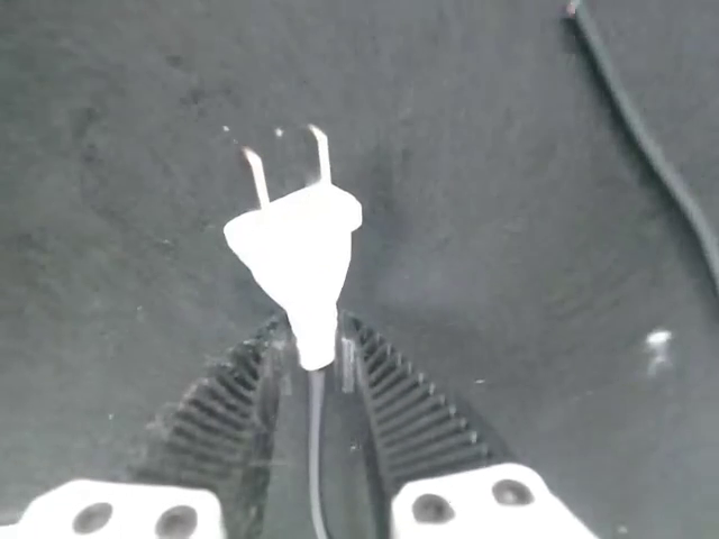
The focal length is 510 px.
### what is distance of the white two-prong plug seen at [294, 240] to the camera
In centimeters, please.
11.4

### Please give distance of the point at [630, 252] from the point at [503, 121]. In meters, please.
0.052

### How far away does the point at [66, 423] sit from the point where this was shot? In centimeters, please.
13.6

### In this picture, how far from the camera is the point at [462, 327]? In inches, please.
5.5

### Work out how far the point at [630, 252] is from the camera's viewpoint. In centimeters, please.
13.9

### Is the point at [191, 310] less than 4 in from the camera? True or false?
false

